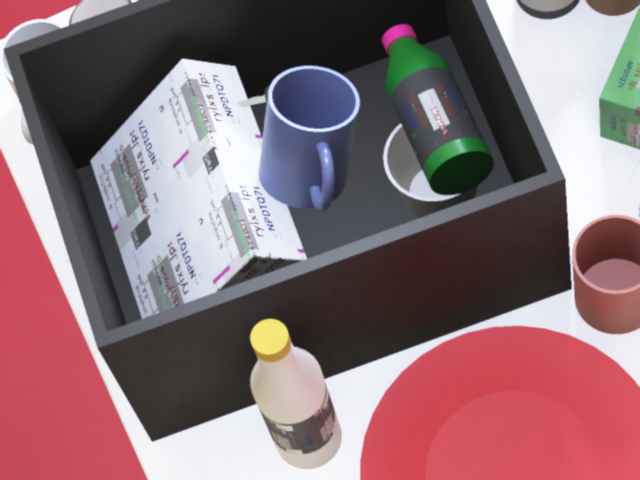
[request] the box at (192,191) further than 90 centimetres from cam
Reply YES or NO.
[reply] YES.
[request] depth from camera for the bottle at (293,399)
Give it in cm. Digits only.
[reply] 176
[request] Say the depth of the mug at (304,152). Give it in cm. Digits only.
[reply] 180
[request] How much distance separates the camera from the surface at (203,389)? Give it in cm. Digits only.
[reply] 186
